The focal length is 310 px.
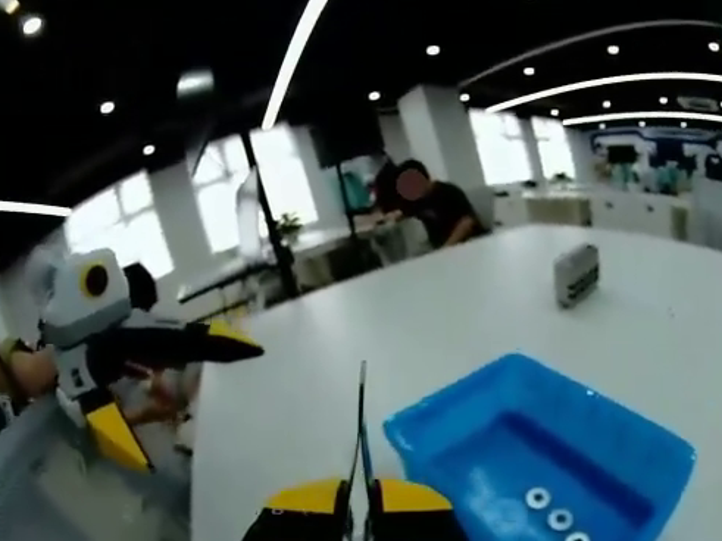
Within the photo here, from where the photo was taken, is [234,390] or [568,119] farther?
[568,119]

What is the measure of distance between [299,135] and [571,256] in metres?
4.374

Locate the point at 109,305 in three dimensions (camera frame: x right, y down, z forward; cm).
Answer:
(-19.6, 1.7, 18.6)

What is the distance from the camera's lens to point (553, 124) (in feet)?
16.571

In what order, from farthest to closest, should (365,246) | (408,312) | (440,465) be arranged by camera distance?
1. (365,246)
2. (408,312)
3. (440,465)

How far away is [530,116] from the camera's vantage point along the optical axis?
4.968 metres

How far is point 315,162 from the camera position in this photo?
425.9cm

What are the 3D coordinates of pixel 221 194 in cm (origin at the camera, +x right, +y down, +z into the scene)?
(-184.8, -108.0, 384.7)

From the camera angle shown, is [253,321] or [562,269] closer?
[562,269]

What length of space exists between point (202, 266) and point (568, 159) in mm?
6896

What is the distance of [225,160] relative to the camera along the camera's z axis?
381.3 cm

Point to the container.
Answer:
(638,466)

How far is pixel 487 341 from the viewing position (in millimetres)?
351

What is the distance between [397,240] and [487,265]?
1.823 metres

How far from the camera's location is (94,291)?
17.4cm

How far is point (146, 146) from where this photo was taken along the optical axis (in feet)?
10.070

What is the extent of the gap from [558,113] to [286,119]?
5.076 m

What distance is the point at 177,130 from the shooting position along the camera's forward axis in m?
3.146
